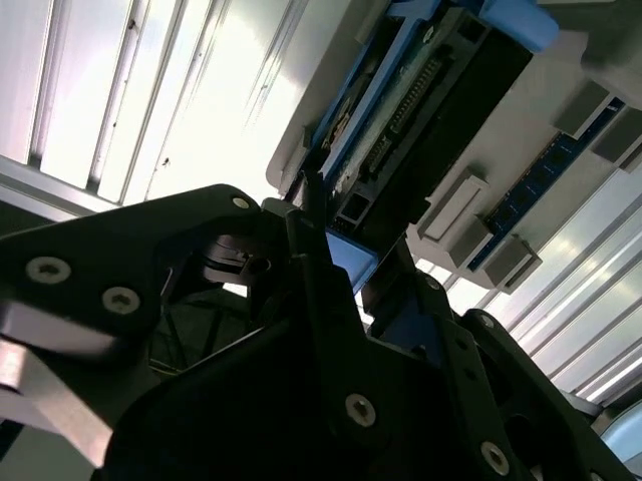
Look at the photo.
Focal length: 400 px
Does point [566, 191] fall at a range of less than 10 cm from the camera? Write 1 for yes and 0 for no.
0
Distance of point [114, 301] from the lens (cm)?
approximately 6.5 cm
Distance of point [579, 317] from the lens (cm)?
approximately 34.8 cm
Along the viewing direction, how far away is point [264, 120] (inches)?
approximately 10.2 in
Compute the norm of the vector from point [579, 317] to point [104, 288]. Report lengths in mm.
approximately 393 mm
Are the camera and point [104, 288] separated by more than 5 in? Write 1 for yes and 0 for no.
0
